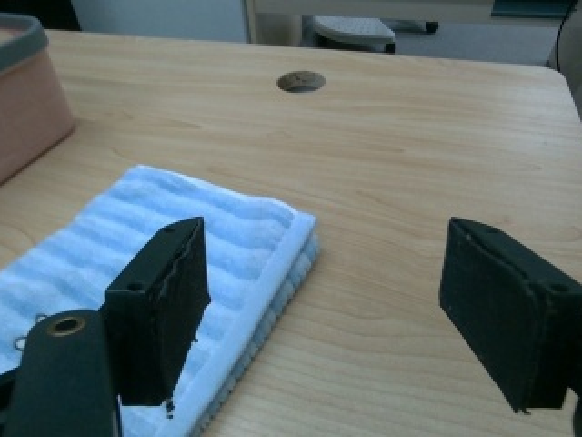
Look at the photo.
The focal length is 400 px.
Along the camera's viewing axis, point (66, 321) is 0.066 metres out.
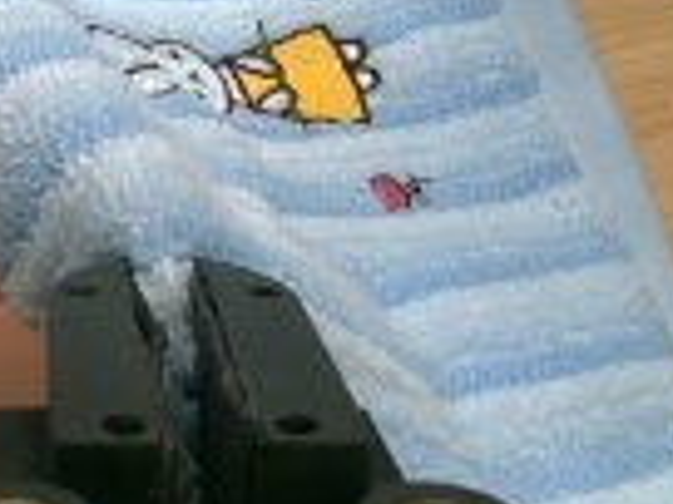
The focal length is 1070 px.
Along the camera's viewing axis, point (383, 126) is 0.198 metres out.
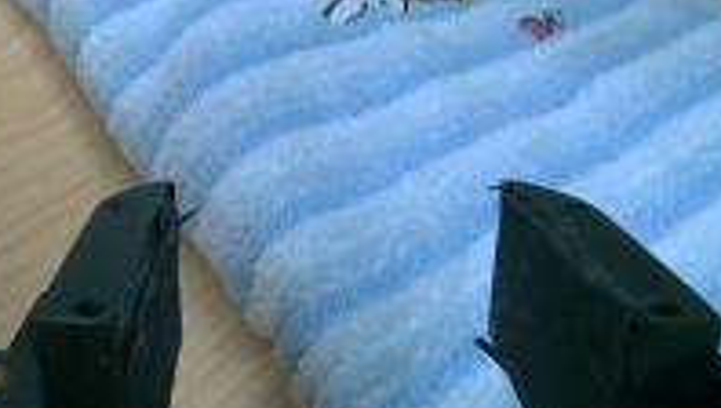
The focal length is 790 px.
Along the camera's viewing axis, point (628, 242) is 0.088 metres out.
